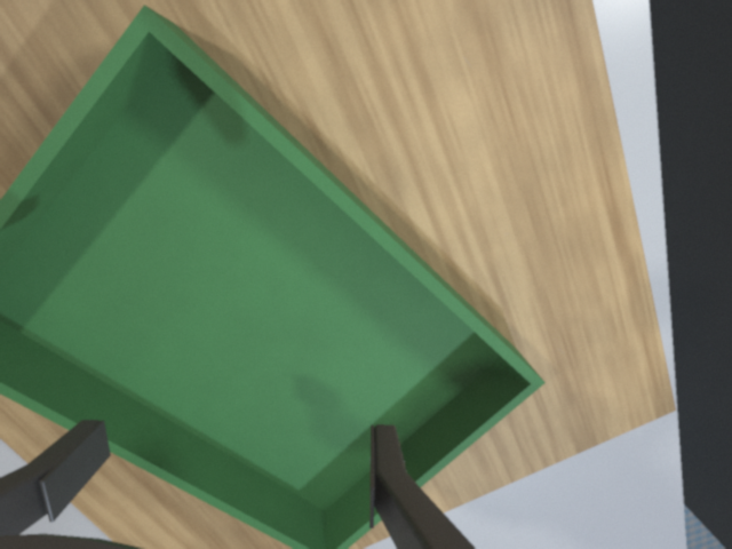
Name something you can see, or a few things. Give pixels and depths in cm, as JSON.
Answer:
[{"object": "tray", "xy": [231, 303], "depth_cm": 21.4}]

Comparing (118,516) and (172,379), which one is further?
(118,516)

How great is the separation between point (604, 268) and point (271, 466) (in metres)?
0.224

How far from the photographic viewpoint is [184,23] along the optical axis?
0.563 feet

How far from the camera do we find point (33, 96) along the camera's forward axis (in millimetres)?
174

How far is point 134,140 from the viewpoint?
0.597 ft

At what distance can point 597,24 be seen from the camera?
190 millimetres

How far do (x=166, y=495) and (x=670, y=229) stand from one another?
2.400ft

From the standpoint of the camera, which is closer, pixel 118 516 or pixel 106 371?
pixel 106 371

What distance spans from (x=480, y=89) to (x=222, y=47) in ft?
0.374

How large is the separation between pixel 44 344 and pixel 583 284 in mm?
285

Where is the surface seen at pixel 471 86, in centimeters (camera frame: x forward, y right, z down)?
(19.3, 4.8, -8.6)

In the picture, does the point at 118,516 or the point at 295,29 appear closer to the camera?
the point at 295,29

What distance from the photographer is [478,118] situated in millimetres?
199

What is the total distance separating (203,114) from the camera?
0.596 ft

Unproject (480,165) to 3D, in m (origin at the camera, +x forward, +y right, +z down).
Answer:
(0.207, 0.056, -0.053)

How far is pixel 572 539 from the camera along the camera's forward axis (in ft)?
1.057

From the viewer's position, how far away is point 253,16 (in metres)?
0.173
